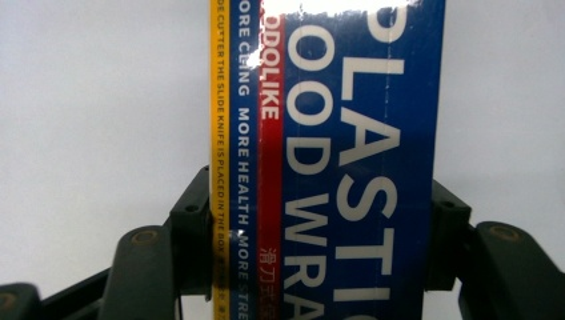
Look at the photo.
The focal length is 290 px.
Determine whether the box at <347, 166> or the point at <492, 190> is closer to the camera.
The box at <347, 166>
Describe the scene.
A black two-fingered gripper is holding a glossy blue box with yellow and red stripes and large white lettering. The printed text runs sideways along the box. Behind it is a plain, pale background.
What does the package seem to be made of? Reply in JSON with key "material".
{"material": "cardboard"}
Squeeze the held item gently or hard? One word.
Gently
